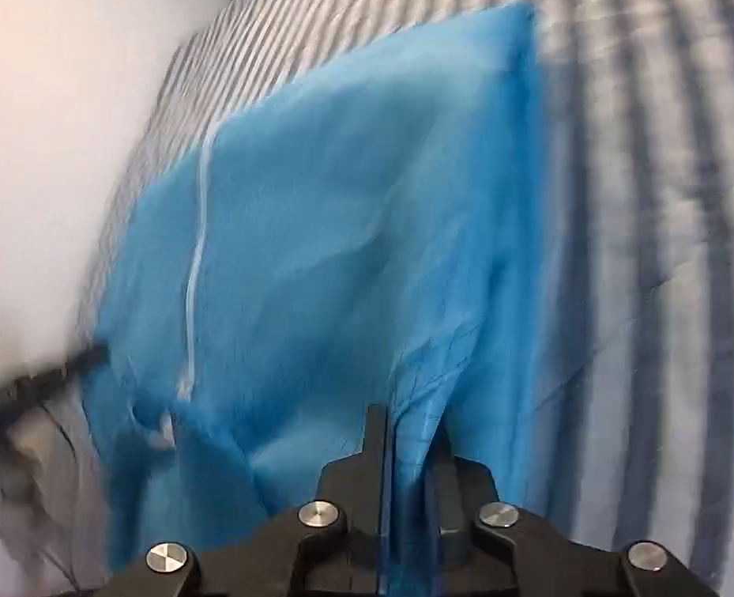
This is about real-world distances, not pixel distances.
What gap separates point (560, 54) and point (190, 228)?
19.0 cm

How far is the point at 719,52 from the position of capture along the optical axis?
0.12 meters

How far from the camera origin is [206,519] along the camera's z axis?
6.04 inches

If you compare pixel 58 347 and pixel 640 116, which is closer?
pixel 640 116

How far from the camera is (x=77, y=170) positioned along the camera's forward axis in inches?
21.64

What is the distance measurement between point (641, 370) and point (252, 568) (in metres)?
0.11

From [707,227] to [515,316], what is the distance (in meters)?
0.07

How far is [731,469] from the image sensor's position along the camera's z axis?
91mm

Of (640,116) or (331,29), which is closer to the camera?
(640,116)

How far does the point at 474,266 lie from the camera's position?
0.12 m

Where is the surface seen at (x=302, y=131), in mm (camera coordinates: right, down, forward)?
(-25, -64, 179)

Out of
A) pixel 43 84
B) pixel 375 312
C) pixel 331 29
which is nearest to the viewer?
pixel 375 312

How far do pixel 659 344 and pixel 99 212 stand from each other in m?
0.65

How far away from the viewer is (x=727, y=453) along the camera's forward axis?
9.3 centimetres

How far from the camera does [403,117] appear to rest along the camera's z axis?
148 millimetres

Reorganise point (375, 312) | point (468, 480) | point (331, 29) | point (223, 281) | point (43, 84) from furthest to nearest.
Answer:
point (43, 84), point (331, 29), point (223, 281), point (375, 312), point (468, 480)

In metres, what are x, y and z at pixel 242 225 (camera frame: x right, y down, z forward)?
(-0.051, -0.029, 0.194)

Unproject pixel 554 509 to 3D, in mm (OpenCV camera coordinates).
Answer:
(54, 62, 125)

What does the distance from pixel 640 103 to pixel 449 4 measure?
0.15m

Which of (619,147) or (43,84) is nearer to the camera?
(619,147)

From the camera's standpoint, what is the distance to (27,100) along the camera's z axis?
48.4 cm

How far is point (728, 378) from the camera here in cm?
9.9
